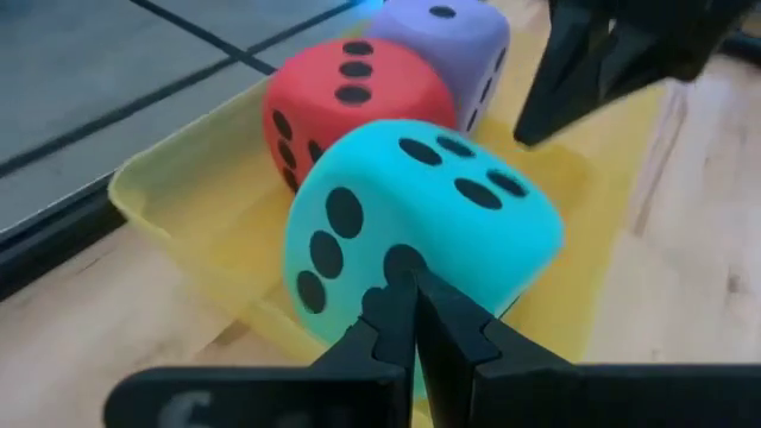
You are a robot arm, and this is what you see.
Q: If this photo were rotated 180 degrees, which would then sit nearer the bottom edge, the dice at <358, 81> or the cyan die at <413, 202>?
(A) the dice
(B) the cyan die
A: (A) the dice
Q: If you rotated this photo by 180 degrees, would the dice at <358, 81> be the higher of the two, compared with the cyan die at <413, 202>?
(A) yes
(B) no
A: (B) no
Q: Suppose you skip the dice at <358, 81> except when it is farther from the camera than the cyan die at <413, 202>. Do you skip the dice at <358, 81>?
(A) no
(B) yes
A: (A) no
